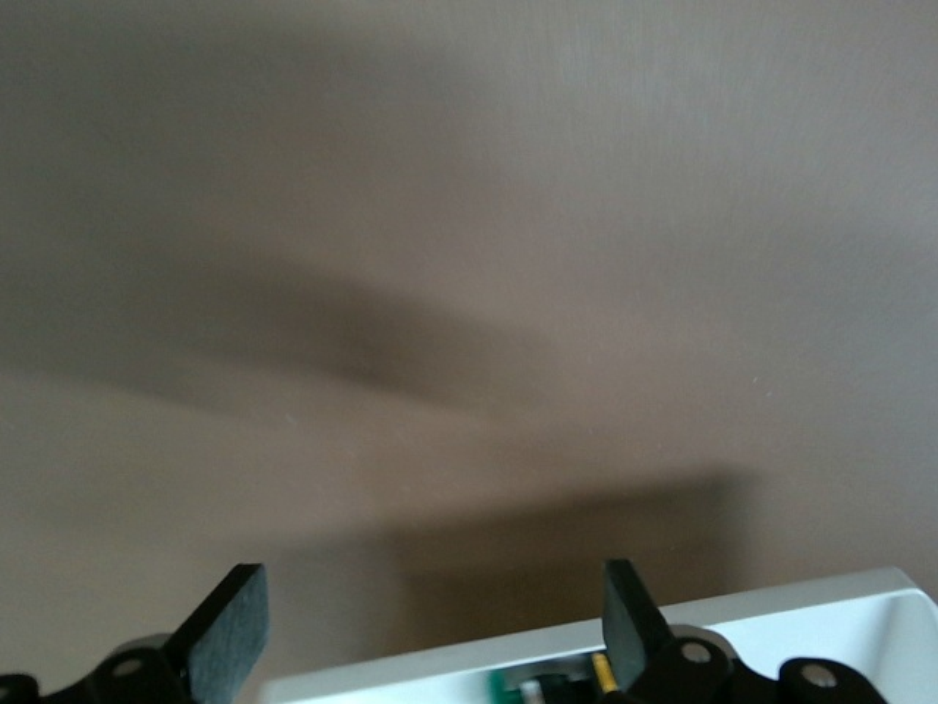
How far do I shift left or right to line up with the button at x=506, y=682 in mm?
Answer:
right by 23
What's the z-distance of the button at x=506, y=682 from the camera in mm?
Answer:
211
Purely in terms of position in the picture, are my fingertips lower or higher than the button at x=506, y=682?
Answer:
higher
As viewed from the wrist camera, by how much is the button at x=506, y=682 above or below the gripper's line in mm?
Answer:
down by 63
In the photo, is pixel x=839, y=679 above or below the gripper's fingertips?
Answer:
below
